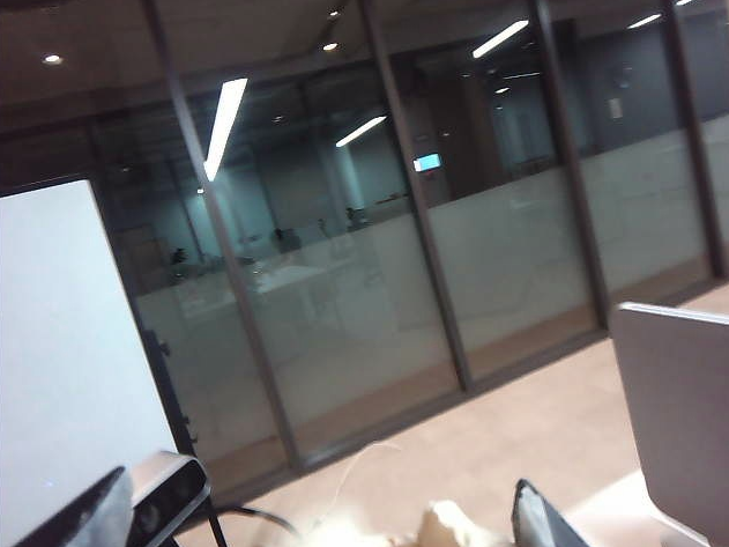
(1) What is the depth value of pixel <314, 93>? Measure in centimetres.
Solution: Approximately 281.1 centimetres.
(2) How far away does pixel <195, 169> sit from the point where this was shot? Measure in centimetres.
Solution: It's about 263.5 centimetres away.
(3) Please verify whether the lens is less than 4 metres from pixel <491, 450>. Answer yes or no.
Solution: yes
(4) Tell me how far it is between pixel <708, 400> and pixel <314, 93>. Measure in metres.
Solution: Looks like 2.561 metres.
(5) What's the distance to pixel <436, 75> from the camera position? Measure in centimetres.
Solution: That's 299.7 centimetres.
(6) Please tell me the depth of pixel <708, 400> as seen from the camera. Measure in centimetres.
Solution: 59.6 centimetres.
